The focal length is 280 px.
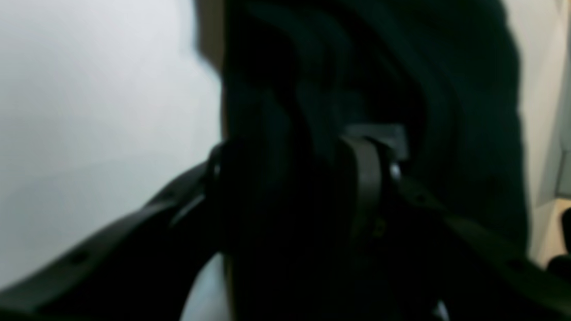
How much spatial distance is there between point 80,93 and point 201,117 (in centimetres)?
4.0

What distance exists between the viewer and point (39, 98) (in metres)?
0.090

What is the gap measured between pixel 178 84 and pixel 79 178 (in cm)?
4.8

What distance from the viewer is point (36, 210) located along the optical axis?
0.090 meters

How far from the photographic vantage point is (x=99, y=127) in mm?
99

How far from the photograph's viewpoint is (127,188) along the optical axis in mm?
104

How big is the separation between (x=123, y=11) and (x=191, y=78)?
0.031m

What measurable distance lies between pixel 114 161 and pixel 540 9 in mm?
545

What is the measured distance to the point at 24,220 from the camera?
8.9 centimetres

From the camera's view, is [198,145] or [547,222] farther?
[547,222]

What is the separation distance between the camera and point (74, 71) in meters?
0.096

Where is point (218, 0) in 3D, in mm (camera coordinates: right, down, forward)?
(-27, -65, 118)

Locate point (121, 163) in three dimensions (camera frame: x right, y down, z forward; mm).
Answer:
(-59, 1, 103)

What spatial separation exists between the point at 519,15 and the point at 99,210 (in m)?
0.466

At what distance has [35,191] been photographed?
0.296ft

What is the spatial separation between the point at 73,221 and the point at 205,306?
61 mm

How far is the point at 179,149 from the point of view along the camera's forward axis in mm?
114

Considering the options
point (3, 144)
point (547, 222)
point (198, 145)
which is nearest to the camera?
point (3, 144)

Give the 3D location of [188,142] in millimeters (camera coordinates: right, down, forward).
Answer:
(-39, -7, 116)

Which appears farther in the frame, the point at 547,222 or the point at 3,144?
the point at 547,222

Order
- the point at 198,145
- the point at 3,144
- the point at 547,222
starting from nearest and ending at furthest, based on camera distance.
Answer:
the point at 3,144 < the point at 198,145 < the point at 547,222

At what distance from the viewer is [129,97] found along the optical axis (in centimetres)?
10.4

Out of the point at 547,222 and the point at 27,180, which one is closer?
the point at 27,180
